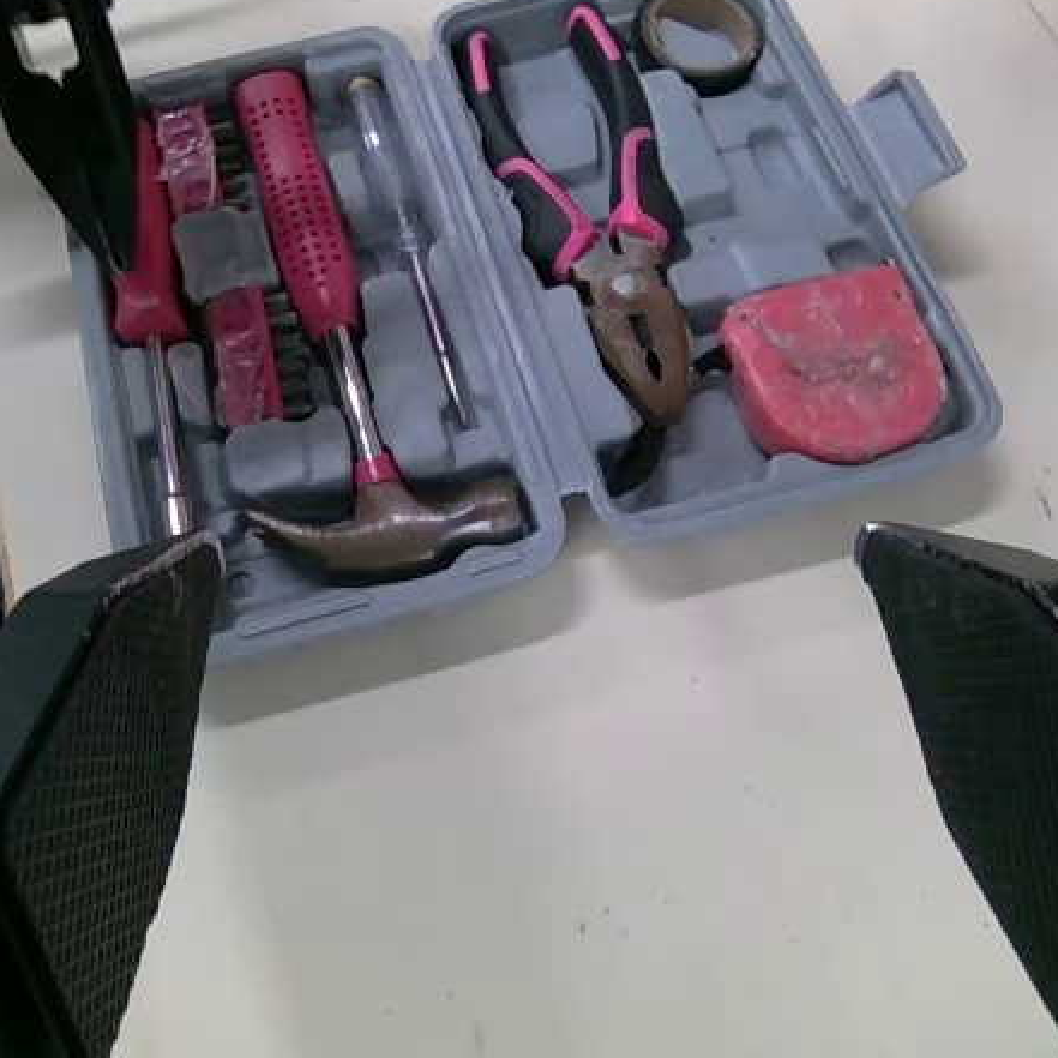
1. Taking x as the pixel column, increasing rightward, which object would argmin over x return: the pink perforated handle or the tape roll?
The pink perforated handle.
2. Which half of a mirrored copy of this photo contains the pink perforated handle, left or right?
Right.
